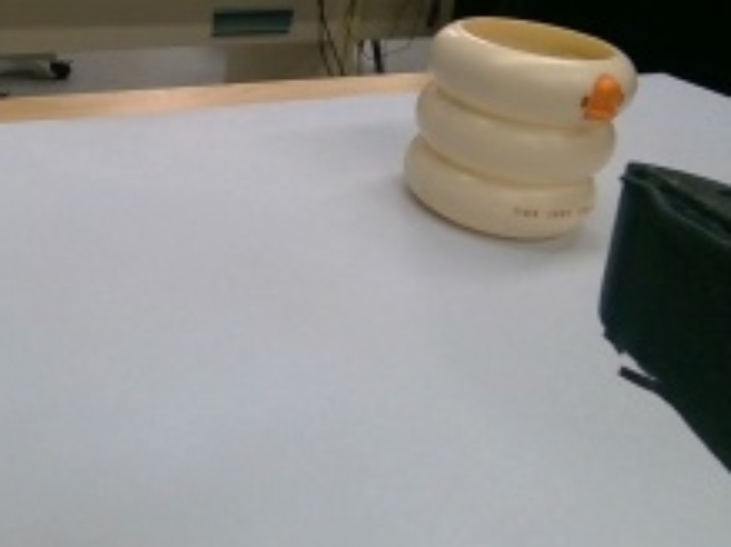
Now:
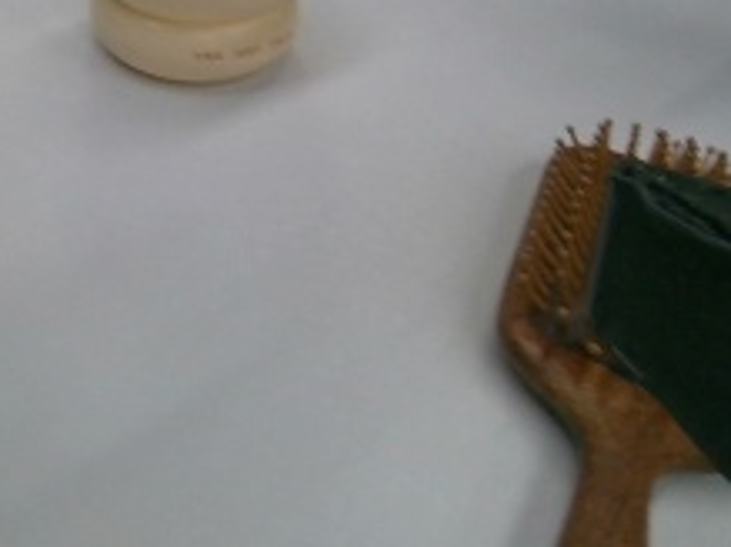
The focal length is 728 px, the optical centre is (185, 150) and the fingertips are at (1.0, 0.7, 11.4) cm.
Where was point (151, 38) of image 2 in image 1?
[472, 191]
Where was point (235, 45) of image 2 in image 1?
[551, 206]
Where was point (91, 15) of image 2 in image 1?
[406, 169]
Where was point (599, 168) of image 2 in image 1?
out of view
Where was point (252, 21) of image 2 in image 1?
[567, 188]
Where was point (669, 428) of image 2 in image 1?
out of view
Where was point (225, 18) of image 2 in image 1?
[544, 181]
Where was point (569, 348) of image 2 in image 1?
out of view
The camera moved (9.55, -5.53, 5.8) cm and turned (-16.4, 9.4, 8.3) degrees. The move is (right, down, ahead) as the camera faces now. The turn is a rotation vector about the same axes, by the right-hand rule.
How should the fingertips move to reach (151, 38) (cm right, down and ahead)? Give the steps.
Match in image 1: (472, 191)
Lens distortion: small
Without the rotation = (472, 191) rotated by (16.4, -9.4, -8.3) degrees = (336, -50)
Shift in x = 336 - 151 = 185 px
Pixels from centre = 336 - 185 = 151 px
Depth = (focal length * move right - pixels from centre * move ahead) / shift = (728 * 9.55 - 151 * 5.8) / 185 = (6952.4 - 875.8) / 185 = 6076.6 / 185 = 32.8 cm
Right of the camera = (x - centre x) * depth / focal length = (151 - 185) * 32.8 / 728 = -1.5 cm
Down from the camera = (y - centre y) * depth / focal length = (38 - 150) * 32.8 / 728 = -5.0 cm
From the fingertips = (right, down, depth) - fingertips = (-1.5, -5.0, 32.8) - (1.0, 0.7, 11.4) = (-2.5, -5.7, 21.4) cm
Is that point where the fingertips would close? no
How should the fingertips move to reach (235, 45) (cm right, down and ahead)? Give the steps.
Match in image 1: (551, 206)
Lens distortion: small
Without the rotation = (551, 206) rotated by (16.4, -9.4, -8.3) degrees = (408, -45)
Shift in x = 408 - 235 = 173 px
Pixels from centre = 408 - 185 = 223 px
Depth = (focal length * move right - pixels from centre * move ahead) / shift = (728 * 9.55 - 223 * 5.8) / 173 = (6952.4 - 1293.4) / 173 = 5659 / 173 = 32.7 cm
Right of the camera = (x - centre x) * depth / focal length = (235 - 185) * 32.7 / 728 = 2.2 cm
Down from the camera = (y - centre y) * depth / focal length = (45 - 150) * 32.7 / 728 = -4.7 cm
From the fingertips = (right, down, depth) - fingertips = (2.2, -4.7, 32.7) - (1.0, 0.7, 11.4) = (1.2, -5.4, 21.3) cm
Is that point where the fingertips would close? no
